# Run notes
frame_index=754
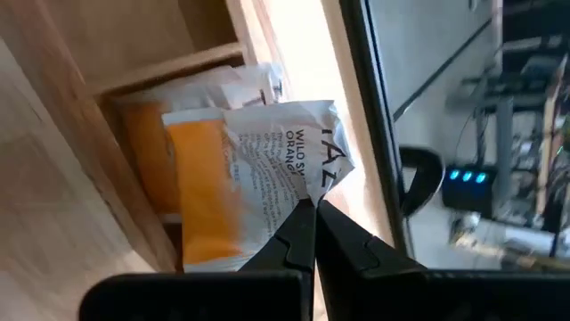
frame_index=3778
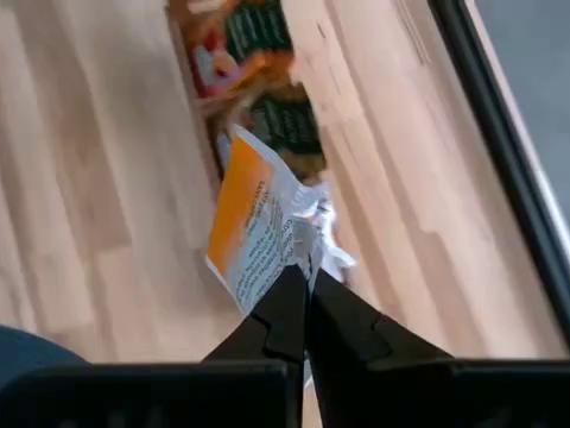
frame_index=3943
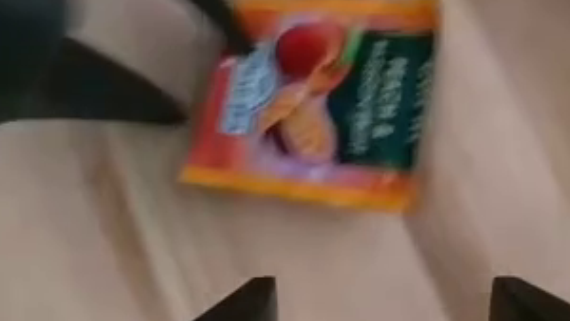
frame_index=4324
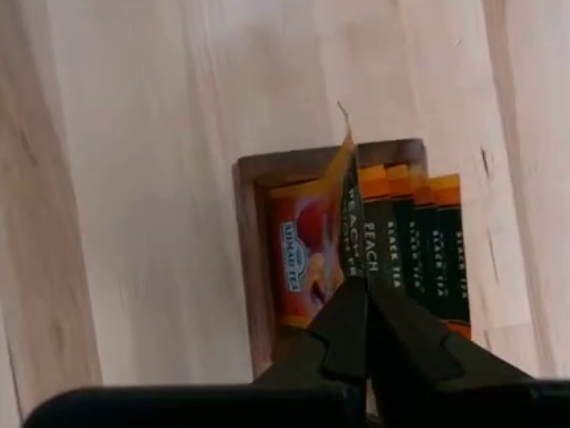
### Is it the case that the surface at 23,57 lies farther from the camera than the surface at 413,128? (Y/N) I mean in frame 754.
N

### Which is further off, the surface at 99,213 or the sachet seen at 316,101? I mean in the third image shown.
The farther one is the surface at 99,213.

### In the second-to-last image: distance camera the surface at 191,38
Around 22.0 cm.

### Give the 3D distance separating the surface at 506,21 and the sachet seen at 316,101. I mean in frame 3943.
The distance is about 6.1 cm.

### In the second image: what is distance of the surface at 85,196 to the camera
About 30.7 cm from the camera.

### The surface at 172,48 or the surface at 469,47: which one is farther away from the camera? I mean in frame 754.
My answer is the surface at 469,47.

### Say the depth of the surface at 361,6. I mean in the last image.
22.4 cm, roughly.

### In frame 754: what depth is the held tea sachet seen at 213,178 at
The depth is 11.6 cm.

